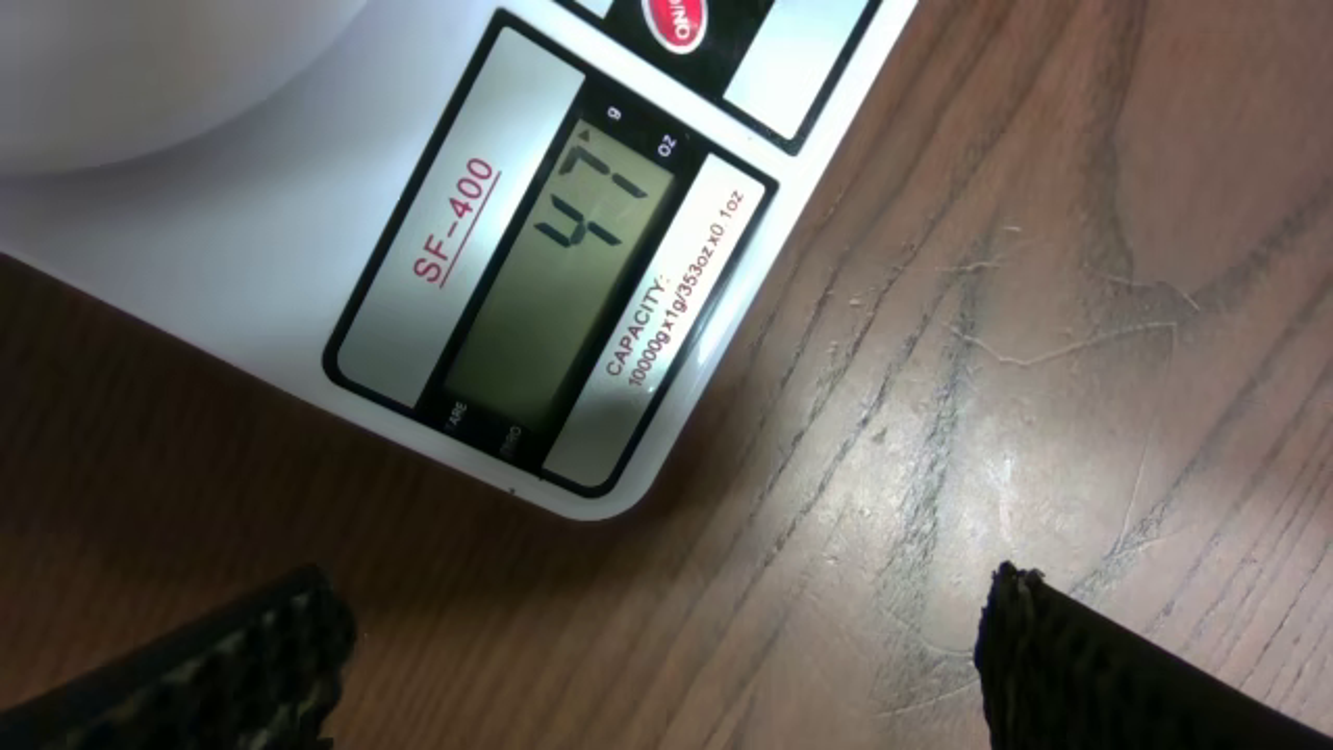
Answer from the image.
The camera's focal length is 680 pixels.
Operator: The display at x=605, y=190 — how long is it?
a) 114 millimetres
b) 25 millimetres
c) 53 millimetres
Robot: c) 53 millimetres
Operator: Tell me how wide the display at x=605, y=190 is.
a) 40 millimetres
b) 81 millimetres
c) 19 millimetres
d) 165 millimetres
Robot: c) 19 millimetres
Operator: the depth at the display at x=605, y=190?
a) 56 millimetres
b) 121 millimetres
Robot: b) 121 millimetres
